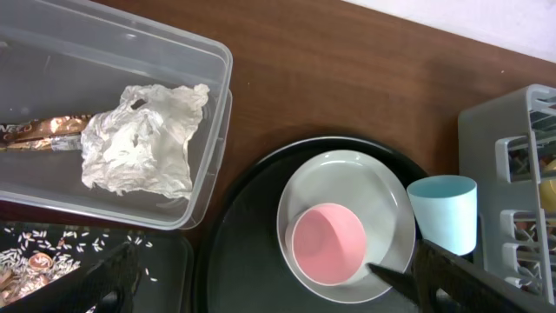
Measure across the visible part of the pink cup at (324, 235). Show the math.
Actual size: about 7.6 cm
Opposite edges: (307, 210), (351, 277)
Size in the image = sqrt((351 - 307)^2 + (277 - 210)^2) = 80 px
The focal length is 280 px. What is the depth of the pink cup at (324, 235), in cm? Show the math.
Depth = focal length * actual size / size in the image = 280 * 7.6 / 80 = 26.6 cm
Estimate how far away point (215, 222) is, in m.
0.33
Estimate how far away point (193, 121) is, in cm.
33.6
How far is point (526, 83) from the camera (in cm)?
51.4
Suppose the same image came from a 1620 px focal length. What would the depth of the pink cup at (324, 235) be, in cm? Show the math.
Depth = focal length * actual size / size in the image = 1620 * 7.6 / 80 = 153.9 cm
